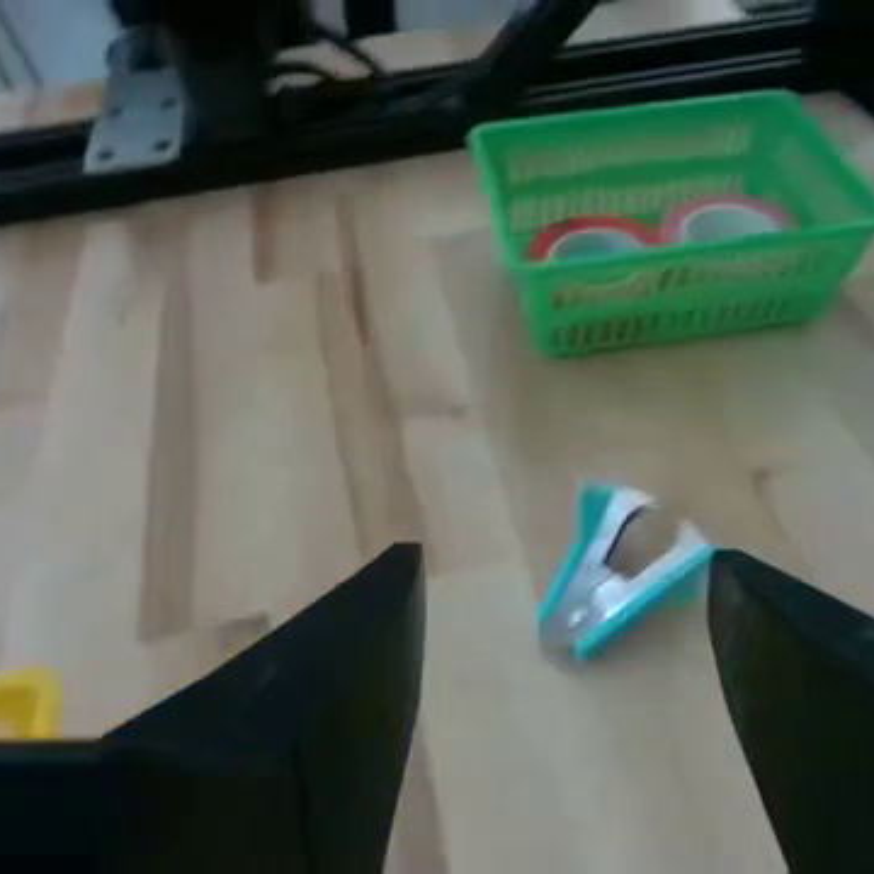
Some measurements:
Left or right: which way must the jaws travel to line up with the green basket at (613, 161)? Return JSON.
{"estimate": "right"}
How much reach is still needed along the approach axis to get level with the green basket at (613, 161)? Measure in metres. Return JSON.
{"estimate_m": 0.321}
